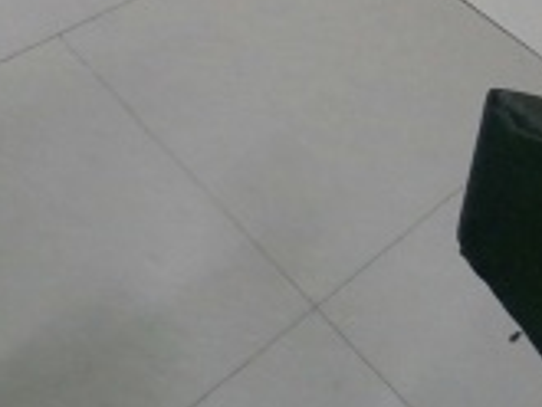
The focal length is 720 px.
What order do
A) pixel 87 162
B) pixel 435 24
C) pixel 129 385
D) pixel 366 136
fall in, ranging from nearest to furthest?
pixel 129 385, pixel 87 162, pixel 366 136, pixel 435 24

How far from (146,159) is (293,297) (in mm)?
45

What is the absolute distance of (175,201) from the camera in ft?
0.510

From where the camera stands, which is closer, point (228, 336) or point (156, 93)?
point (228, 336)

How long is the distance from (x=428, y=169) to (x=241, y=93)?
48 millimetres

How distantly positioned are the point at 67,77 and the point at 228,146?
0.042 metres

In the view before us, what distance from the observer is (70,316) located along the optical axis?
135 millimetres

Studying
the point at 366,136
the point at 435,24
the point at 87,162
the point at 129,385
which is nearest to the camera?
the point at 129,385

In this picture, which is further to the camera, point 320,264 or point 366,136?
point 366,136

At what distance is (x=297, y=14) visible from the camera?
0.197 metres

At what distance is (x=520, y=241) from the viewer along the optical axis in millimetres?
95

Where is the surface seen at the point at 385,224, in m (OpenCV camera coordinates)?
(0.025, 0.005, 0.166)

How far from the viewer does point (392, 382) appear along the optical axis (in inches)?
5.70

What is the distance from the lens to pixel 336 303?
0.151m

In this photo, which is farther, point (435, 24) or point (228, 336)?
point (435, 24)

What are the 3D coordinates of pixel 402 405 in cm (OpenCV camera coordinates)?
(2.5, 3.9, 14.3)

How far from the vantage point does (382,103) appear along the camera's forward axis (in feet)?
0.609

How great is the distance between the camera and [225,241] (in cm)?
15.3

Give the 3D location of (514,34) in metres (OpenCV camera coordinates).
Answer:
(0.067, -0.047, 0.211)

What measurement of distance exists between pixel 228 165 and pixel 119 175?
0.025m

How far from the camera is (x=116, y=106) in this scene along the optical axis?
166 mm

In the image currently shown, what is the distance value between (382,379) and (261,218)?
0.041m

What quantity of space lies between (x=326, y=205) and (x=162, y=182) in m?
0.037
